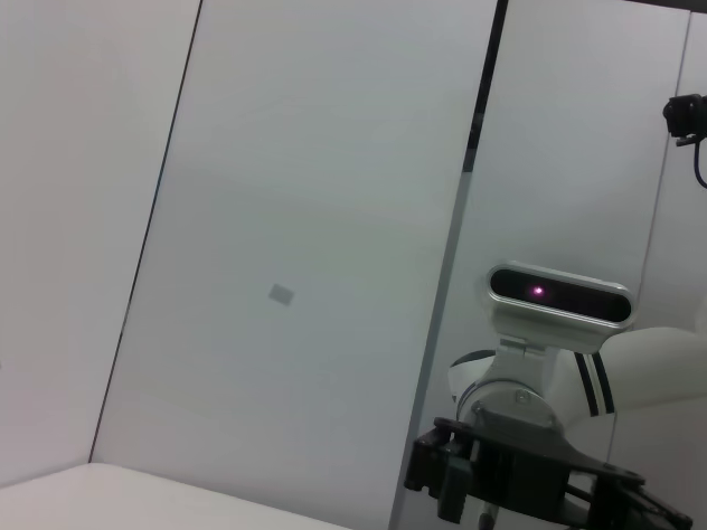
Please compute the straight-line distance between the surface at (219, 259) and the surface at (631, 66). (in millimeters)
I get 1062mm.
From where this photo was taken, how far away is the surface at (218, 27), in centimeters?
89.8cm or so.
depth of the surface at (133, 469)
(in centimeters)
82.5cm or so.
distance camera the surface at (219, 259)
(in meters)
Close to 0.857m.
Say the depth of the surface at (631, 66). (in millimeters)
The surface at (631, 66) sits about 1472mm away.
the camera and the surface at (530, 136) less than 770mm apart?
No
